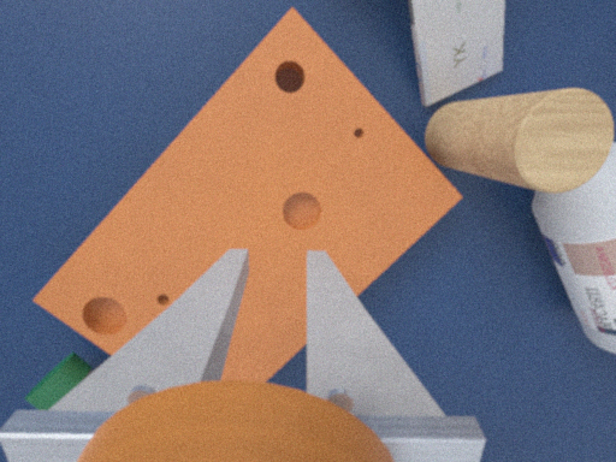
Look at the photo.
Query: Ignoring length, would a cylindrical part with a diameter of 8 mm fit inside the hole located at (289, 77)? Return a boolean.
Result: true
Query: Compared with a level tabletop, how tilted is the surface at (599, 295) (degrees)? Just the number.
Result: 58
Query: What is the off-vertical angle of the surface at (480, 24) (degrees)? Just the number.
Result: 61
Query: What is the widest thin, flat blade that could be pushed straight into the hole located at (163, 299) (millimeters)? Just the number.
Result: 6
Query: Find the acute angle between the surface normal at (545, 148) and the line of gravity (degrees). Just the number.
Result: 0
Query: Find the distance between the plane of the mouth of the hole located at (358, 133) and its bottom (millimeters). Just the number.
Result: 6
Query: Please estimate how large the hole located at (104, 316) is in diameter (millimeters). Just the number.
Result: 22
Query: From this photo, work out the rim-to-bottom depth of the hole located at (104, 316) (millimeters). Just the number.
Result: 9
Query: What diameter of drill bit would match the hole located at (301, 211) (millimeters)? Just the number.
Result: 20
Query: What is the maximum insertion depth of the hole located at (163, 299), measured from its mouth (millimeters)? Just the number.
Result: 6
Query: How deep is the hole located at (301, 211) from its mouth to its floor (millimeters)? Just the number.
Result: 7
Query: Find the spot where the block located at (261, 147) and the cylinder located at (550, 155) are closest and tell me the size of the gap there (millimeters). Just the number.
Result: 7
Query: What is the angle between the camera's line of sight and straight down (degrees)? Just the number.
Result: 16
